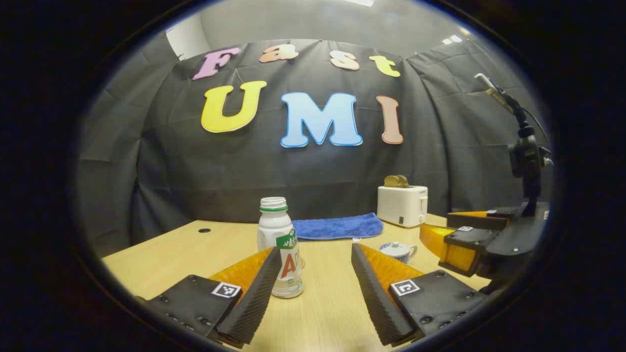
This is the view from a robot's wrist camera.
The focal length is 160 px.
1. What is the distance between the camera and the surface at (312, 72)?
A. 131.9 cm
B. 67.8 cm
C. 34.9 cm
B.
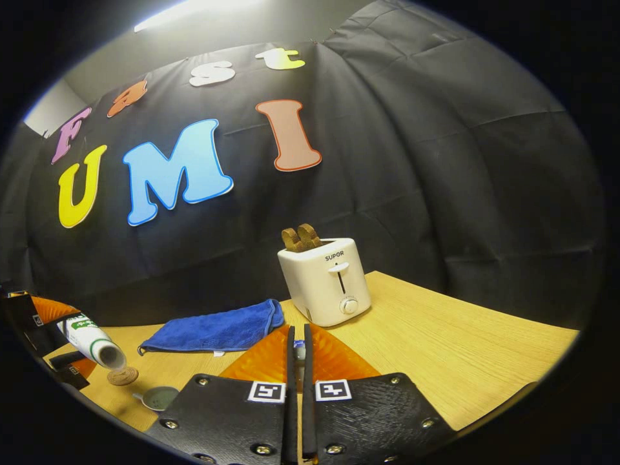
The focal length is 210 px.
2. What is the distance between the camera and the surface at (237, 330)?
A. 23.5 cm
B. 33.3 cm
B.
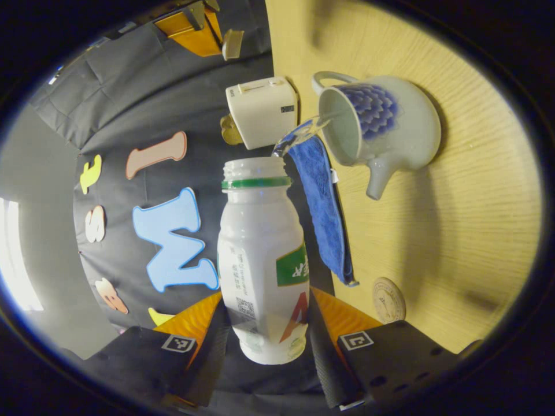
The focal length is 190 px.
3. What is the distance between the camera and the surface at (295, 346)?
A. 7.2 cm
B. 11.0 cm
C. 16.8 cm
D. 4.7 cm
B.
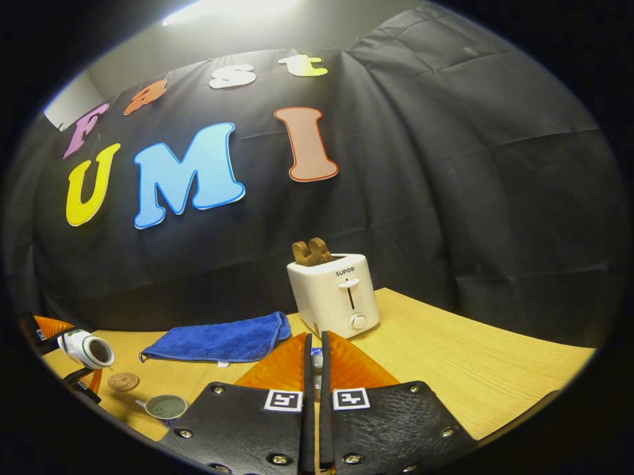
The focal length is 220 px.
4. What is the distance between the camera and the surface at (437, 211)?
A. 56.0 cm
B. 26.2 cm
A.
